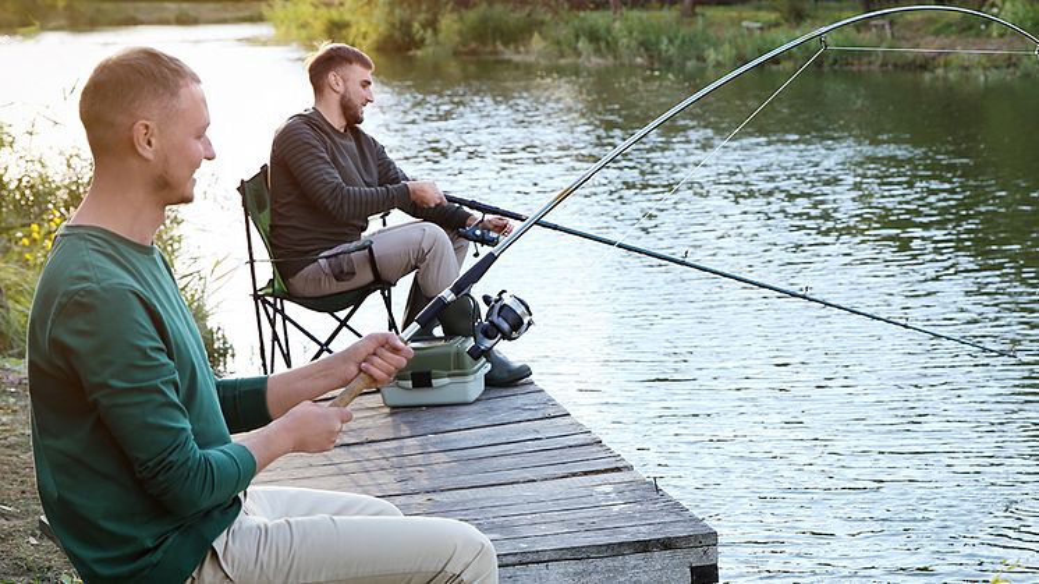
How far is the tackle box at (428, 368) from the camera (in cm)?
441.0
